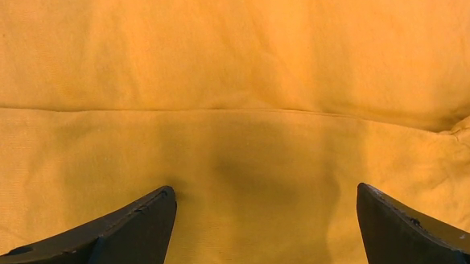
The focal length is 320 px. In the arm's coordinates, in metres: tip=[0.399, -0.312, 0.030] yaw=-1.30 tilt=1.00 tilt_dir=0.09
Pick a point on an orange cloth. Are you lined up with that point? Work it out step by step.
Orange cloth: pixel (260, 87)
Where the gripper would land if it went straight down: (260, 192)
Gap right in the picture ≈ 0.000 m
Gap up in the picture ≈ 0.054 m
Picture right, in the arm's axes = (cos(yaw), sin(yaw)) = (cos(-1.30), sin(-1.30)) = (0.267, -0.964)
Picture up, in the arm's axes = (-sin(yaw), cos(yaw)) = (0.964, 0.267)
Move = gap right × picture right + gap up × picture up = 0.000 × (0.267, -0.964) + 0.054 × (0.964, 0.267) = (0.052, 0.014) m
Target = tip + move = (0.399, -0.312) + (0.052, 0.014) = (0.451, -0.298) m
Length of the move = √(0.052² + 0.014²) = 0.054 m
Lined up (within 0.02 m)? 0.054 ≥ 0.02, so no
